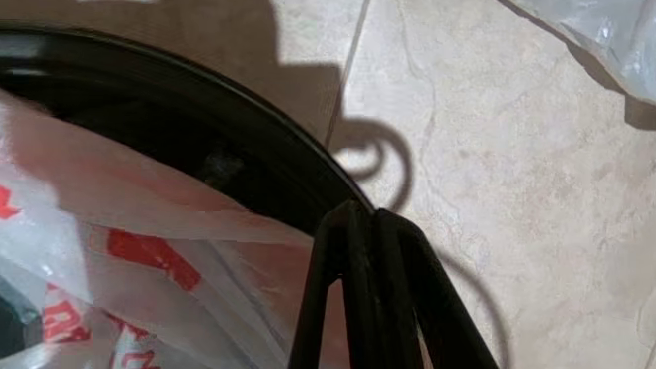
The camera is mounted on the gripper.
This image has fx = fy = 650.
Q1. How far back from the lens is point x=175, y=23?
A1. 43.8cm

Q2. Next: point x=655, y=23 or point x=403, y=200, which is closer to the camera?
A2. point x=655, y=23

Q3. Tell me how far it is between point x=289, y=66 and point x=506, y=305.
A3. 24.0cm

Q4. Find the depth of point x=464, y=146.
A4. 46.3cm

Q5. Camera distance of point x=645, y=137?
A5. 47.5cm

